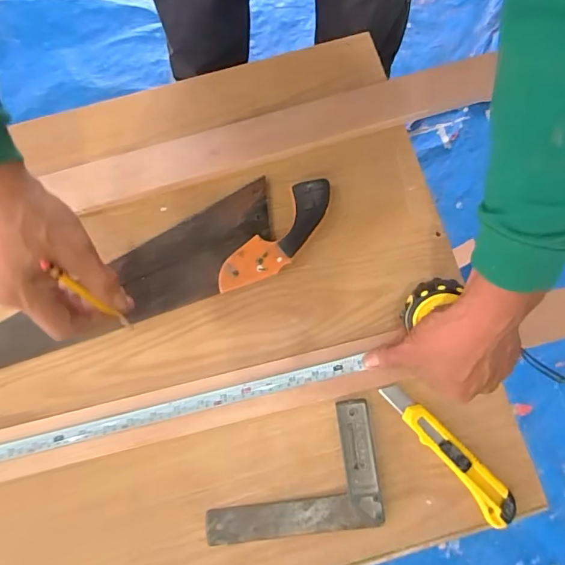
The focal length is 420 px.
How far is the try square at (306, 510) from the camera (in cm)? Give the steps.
Edge pixels: (205, 519), (381, 497)
True span across the line of sight: about 18.7 cm
Span in pixels = sqrt((381 - 205)^2 + (519 - 497)^2) = 177 px
Distance from the camera = focal length * true span / span in pixels = 420 * 18.7 / 177 = 44.4 cm
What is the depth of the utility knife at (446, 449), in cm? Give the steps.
Edge pixels: (396, 385), (511, 523)
True span across the line of sight: about 19.2 cm
Span in pixels = sqrt((511 - 396)^2 + (523 - 385)^2) = 180 px
Distance from the camera = focal length * true span / span in pixels = 420 * 19.2 / 180 = 44.8 cm
